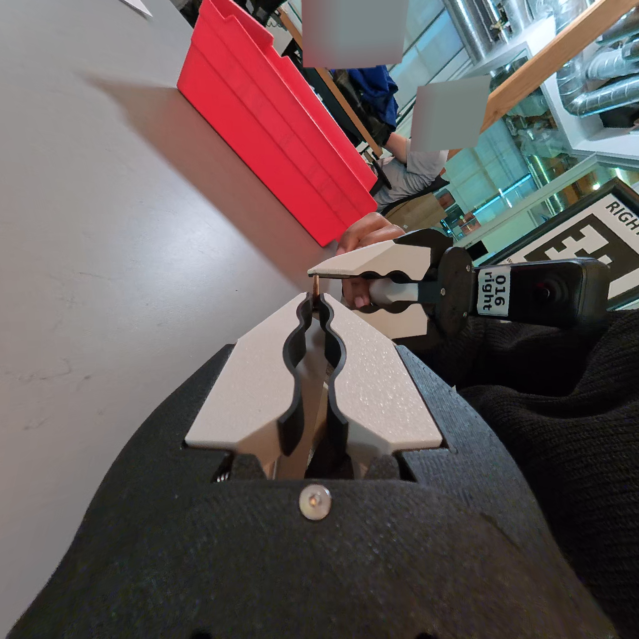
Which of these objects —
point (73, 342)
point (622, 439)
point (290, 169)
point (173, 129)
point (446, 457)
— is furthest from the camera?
point (290, 169)

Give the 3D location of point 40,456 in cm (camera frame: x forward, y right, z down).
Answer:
(10.3, -10.7, 5.3)

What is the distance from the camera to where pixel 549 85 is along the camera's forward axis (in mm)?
2899

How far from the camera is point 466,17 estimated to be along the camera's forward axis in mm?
3948

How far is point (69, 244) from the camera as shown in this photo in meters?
0.149

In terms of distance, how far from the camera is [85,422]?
117 mm

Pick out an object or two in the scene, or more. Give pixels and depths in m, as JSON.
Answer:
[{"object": "grey table", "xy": [104, 242], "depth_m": 0.164}, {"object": "red bin", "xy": [269, 131], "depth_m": 0.329}]

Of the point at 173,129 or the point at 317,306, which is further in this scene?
the point at 173,129

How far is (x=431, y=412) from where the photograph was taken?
2.82 inches

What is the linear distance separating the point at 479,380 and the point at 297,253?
29.5 cm

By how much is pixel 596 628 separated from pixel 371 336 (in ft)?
0.247

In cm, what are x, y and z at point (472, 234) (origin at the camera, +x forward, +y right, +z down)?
(362.6, 207.3, -115.5)

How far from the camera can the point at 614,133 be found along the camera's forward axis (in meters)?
2.833

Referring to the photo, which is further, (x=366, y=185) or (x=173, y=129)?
(x=366, y=185)

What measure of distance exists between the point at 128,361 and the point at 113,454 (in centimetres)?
4.5

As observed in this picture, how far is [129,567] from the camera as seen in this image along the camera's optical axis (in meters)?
0.042

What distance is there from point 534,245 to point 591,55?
143.57 inches

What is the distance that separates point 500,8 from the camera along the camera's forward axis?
3.494m
